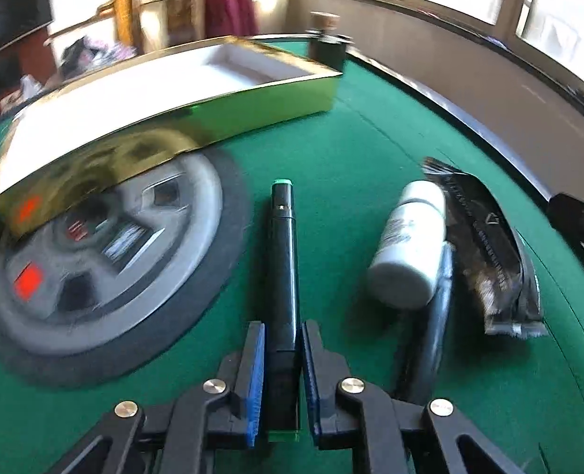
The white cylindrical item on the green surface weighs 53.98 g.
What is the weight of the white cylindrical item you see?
53.98 g
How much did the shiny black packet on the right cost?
I can't tell its price from the photo.
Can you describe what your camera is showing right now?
Your dark gripper fingers are around a slim black stick on a green surface, with a white cylindrical item, a shiny black packet, a round grey object and a white and green box nearby.
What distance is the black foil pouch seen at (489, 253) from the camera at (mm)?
133 mm.
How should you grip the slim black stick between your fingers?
Gently, around its middle.
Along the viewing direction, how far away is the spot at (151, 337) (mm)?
121 mm.
